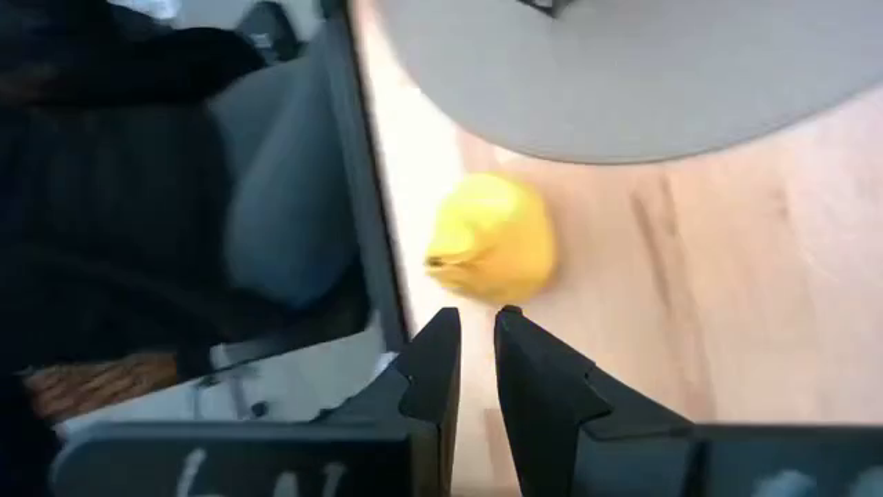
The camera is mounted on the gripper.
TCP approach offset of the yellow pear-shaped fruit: 11.0 cm.
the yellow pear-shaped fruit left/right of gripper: Right.
